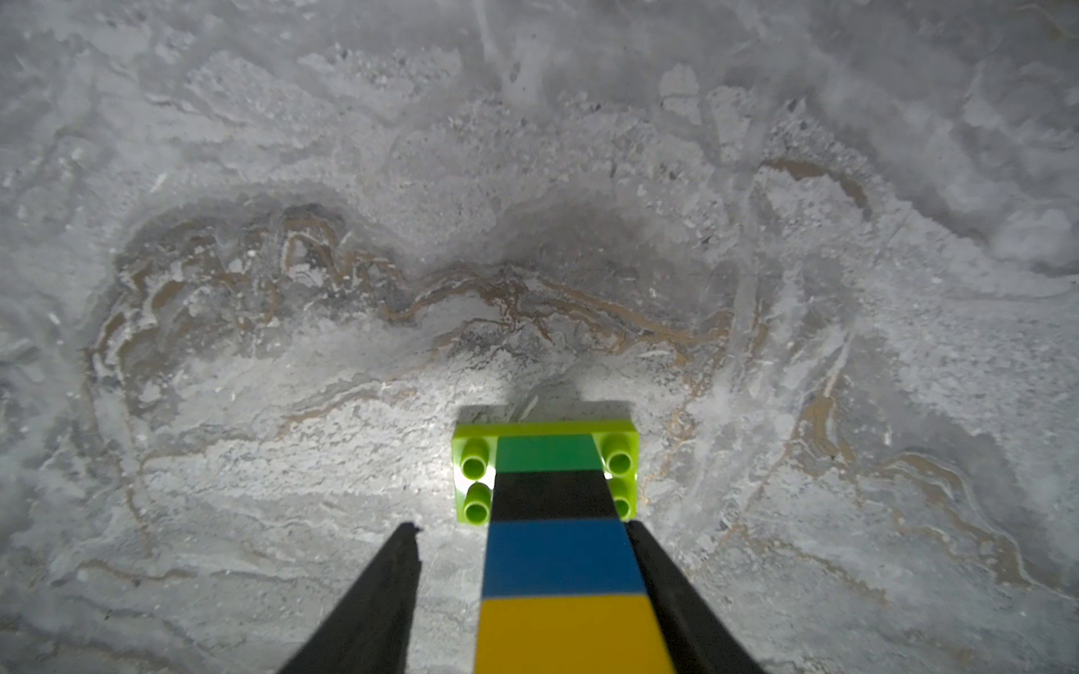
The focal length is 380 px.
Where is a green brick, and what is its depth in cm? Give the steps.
Position in the image: (534, 452)
Opposite edges: (495, 454), (598, 452)
Apparent span = sqrt((598 - 495)^2 + (454 - 452)^2) = 103 px
Real span ≈ 3.2 cm
Distance from the camera = focal length * real span / apparent span = 380 * 3.2 / 103 = 11.8 cm
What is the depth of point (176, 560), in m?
0.149
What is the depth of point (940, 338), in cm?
13.0
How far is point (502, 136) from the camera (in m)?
0.117
